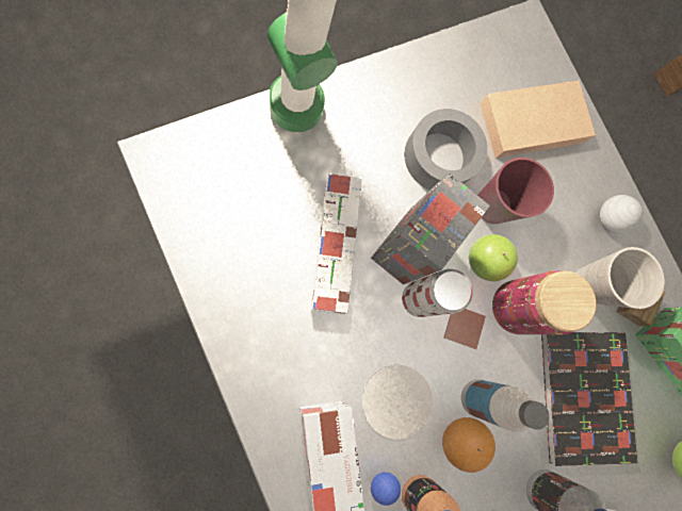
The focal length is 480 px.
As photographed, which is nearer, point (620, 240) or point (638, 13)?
point (620, 240)

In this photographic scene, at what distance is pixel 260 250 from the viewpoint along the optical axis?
681mm

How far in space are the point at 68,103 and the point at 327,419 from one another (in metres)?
1.49

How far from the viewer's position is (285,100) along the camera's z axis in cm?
67.0

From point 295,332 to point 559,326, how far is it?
1.111 feet

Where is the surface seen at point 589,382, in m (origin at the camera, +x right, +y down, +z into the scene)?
(0.360, 0.184, 0.701)

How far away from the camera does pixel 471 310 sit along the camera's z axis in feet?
2.33

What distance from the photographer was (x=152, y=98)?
1.61 metres

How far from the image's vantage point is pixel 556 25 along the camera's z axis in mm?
1887

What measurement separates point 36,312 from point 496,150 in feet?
4.58

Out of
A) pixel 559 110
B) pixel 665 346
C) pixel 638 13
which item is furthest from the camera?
pixel 638 13

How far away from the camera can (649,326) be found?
0.73m

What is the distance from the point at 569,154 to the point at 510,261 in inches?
9.47

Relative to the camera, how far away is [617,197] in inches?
28.66

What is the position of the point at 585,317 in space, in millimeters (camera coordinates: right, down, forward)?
(299, 76, 591)

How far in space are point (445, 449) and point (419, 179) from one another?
37.8 cm

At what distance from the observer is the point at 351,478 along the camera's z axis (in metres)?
0.58

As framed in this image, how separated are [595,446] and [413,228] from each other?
434 mm

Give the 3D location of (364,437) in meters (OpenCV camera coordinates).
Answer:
(0.033, 0.248, 0.660)

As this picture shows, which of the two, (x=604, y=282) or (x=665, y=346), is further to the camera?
(x=665, y=346)

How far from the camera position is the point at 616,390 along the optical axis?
70.5 cm

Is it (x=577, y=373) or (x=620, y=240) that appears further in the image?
(x=620, y=240)

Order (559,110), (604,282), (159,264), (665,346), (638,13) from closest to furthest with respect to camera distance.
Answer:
(604,282)
(665,346)
(559,110)
(159,264)
(638,13)
